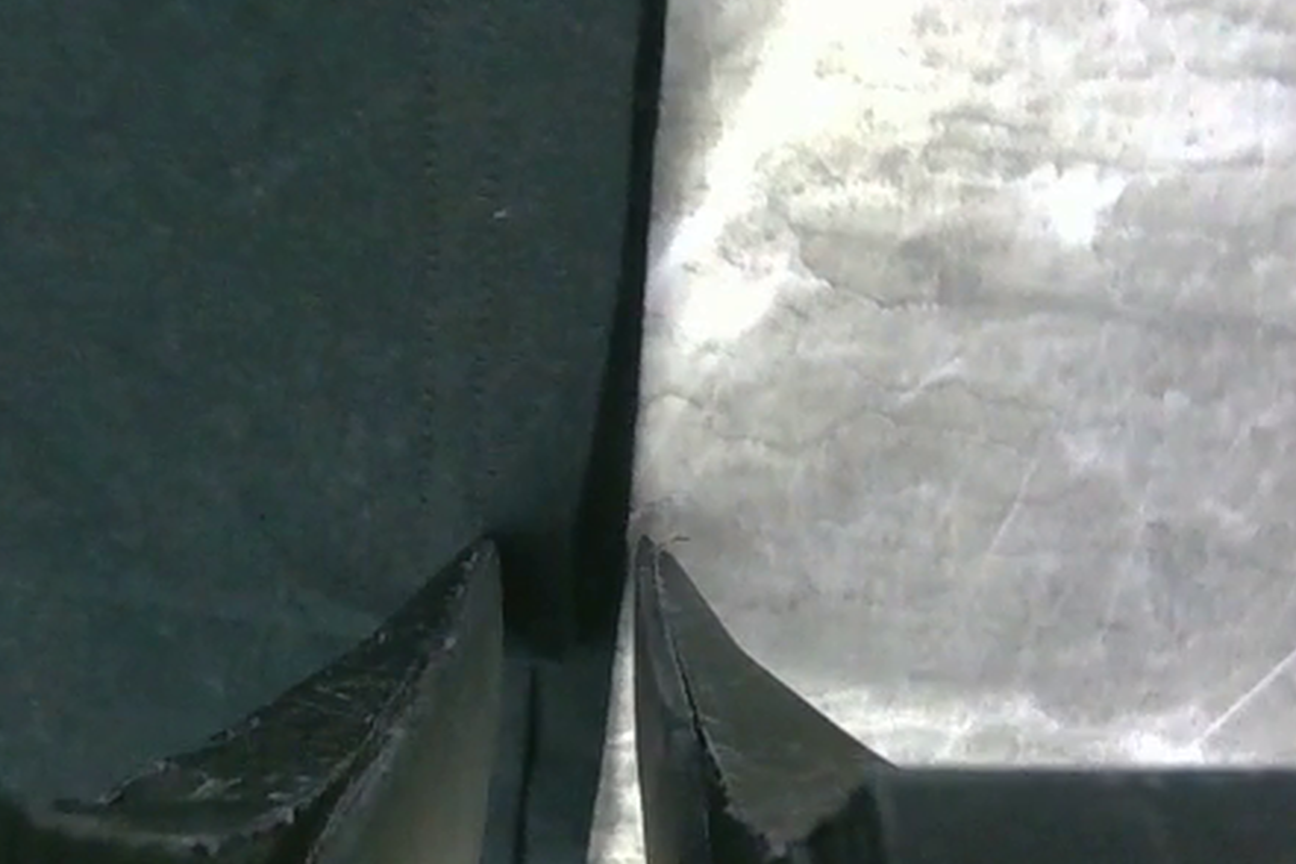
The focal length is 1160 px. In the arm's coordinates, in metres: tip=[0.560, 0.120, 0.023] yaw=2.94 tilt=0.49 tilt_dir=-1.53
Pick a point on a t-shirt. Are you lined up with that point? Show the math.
T-shirt: at (83, 171)
Going straight down, the gripper lands at: (566, 564)
Error right in the picture ≈ -0.058 m
Error up in the picture ≈ 0.050 m
Picture right, in the arm's axes = (cos(yaw), sin(yaw)) = (cos(2.94), sin(2.94)) = (-0.980, 0.200)
Picture up, in the arm's axes = (-sin(yaw), cos(yaw)) = (-0.200, -0.980)
Move = error right × picture right + error up × picture up = -0.058 × (-0.980, 0.200) + 0.050 × (-0.200, -0.980) = (0.047, -0.061) m
Target = tip + move = (0.560, 0.120) + (0.047, -0.061) = (0.607, 0.059) m
Length of the move = √(0.047² + (-0.061)²) = 0.077 m
Lined up (within 0.02 m)? 0.077 ≥ 0.02, so no
